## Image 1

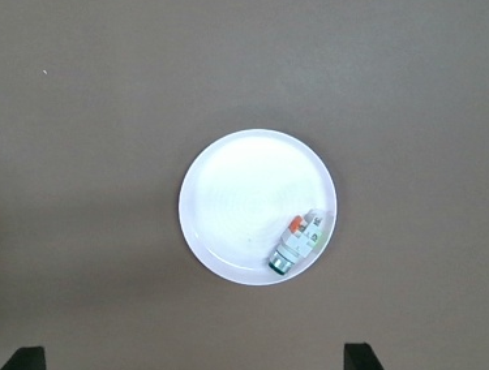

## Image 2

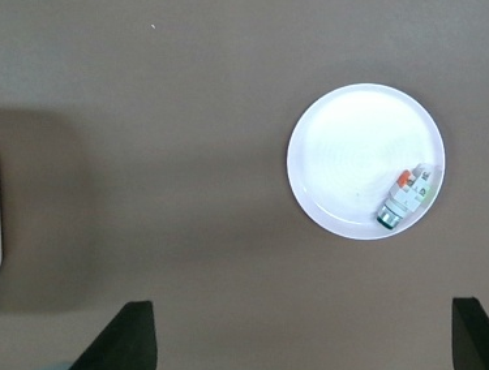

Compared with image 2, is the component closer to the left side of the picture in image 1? Yes
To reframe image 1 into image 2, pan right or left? Left
